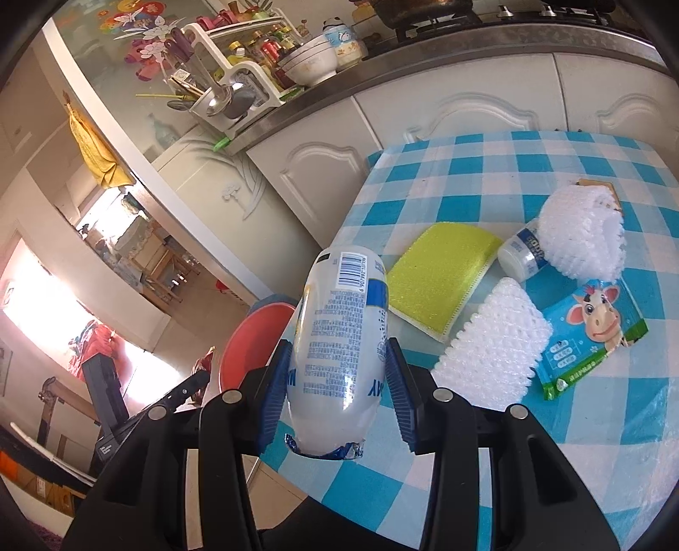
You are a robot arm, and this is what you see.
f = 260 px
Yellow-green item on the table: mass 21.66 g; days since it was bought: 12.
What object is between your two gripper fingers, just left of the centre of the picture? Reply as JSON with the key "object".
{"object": "white bottle"}
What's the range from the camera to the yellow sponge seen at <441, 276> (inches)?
The depth is 9.2 in.
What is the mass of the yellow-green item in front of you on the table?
21.66 g
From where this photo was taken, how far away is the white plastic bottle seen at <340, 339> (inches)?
4.0 in from the camera.
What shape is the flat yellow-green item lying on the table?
roughly rectangular
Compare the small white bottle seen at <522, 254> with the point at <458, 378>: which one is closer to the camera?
The point at <458, 378> is in front.
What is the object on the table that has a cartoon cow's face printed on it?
a colourful package
